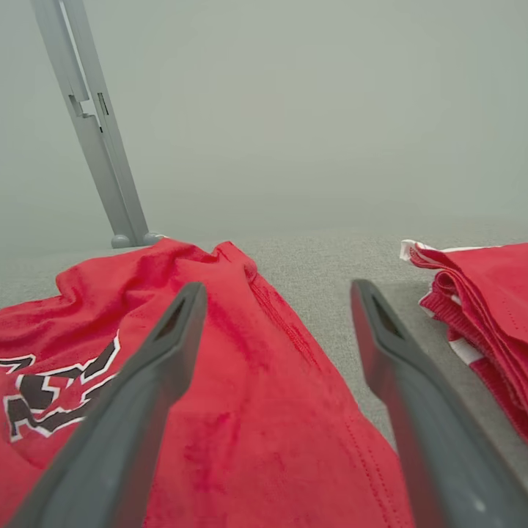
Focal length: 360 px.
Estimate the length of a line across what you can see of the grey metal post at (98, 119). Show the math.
Actual size ≈ 7.7 cm
Edge pixels: (74, 127), (114, 114)
Size in pixels = √((114 − 74)² + (127 − 114)²) = 42 px
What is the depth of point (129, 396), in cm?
7.1
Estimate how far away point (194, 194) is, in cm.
69.7
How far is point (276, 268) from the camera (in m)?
0.357
